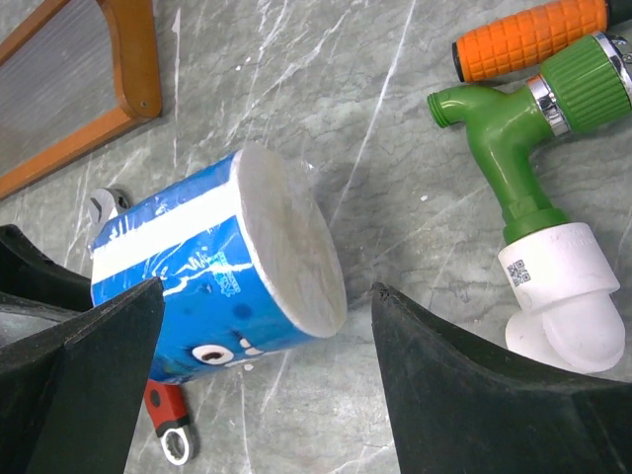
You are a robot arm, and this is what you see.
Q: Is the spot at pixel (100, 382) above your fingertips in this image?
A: no
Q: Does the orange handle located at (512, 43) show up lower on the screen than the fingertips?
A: no
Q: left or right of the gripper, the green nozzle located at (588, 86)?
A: right
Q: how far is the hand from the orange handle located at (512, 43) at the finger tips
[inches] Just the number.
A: 6.7
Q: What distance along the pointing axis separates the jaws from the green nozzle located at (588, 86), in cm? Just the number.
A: 8.0
